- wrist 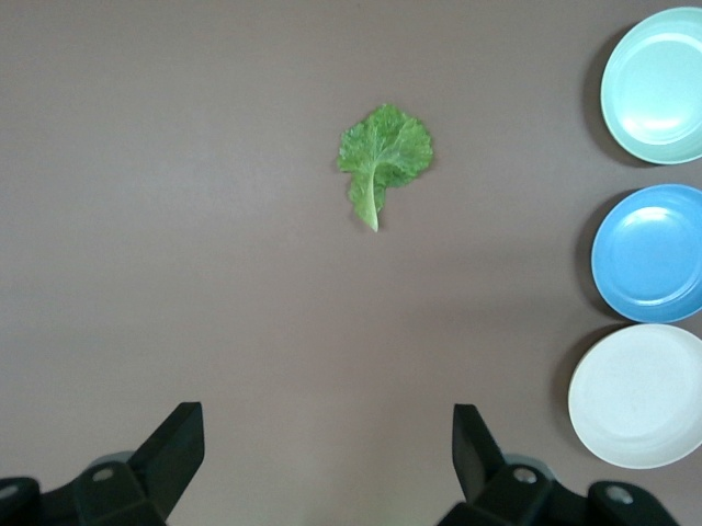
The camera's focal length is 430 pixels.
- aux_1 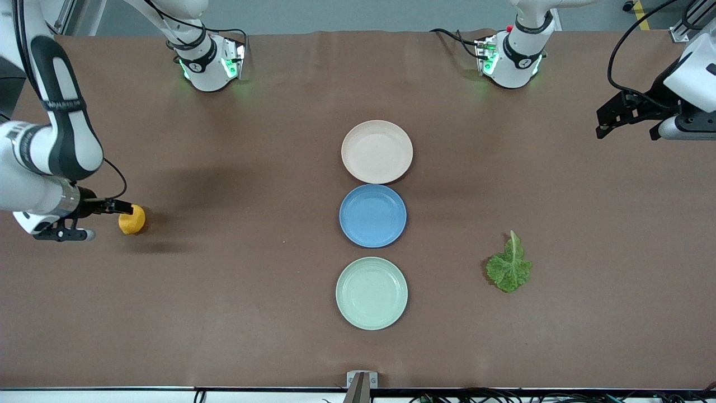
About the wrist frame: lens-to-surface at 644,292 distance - 62 centimeters
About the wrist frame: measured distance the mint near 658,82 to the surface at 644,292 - 29 centimeters
